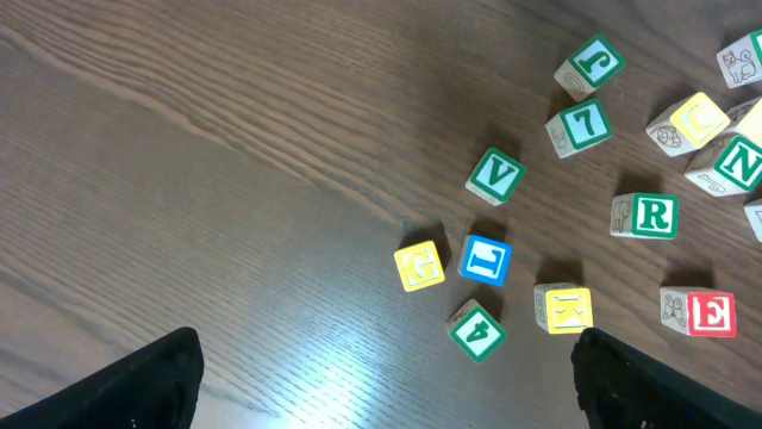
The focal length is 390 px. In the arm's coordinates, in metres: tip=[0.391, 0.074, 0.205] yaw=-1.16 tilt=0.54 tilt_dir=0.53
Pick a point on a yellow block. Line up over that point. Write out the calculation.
Yellow block: at (417, 257)
Where the gripper would land: (399, 282)
Error right in the image ~ 0.013 m
Error up in the image ~ 0.017 m
Image right, in the arm's axes = (cos(yaw), sin(yaw)) = (cos(-1.16), sin(-1.16)) = (0.399, -0.917)
Image up, in the arm's axes = (-sin(yaw), cos(yaw)) = (0.917, 0.399)
Move = error right * image right + error up * image up = 0.013 * (0.399, -0.917) + 0.017 * (0.917, 0.399) = (0.021, -0.005) m
New position = tip + move = (0.391, 0.074) + (0.021, -0.005) = (0.412, 0.069) m
Distance to move = sqrt(0.021**2 + (-0.005)**2) = 0.022 m
Already lined up (within 0.02 m)? 0.022 >= 0.02, so no
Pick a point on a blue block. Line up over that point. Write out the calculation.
Blue block: at (485, 257)
Where the gripper would land: (399, 282)
Error right in the image ~ 0.060 m
Error up in the image ~ 0.018 m
Image right, in the arm's axes = (cos(yaw), sin(yaw)) = (cos(-1.16), sin(-1.16)) = (0.399, -0.917)
Image up, in the arm's axes = (-sin(yaw), cos(yaw)) = (0.917, 0.399)
Move = error right * image right + error up * image up = 0.060 * (0.399, -0.917) + 0.018 * (0.917, 0.399) = (0.040, -0.048) m
New position = tip + move = (0.391, 0.074) + (0.040, -0.048) = (0.431, 0.026) m
Distance to move = sqrt(0.040**2 + (-0.048)**2) = 0.062 m
Already lined up (within 0.02 m)? 0.062 >= 0.02, so no
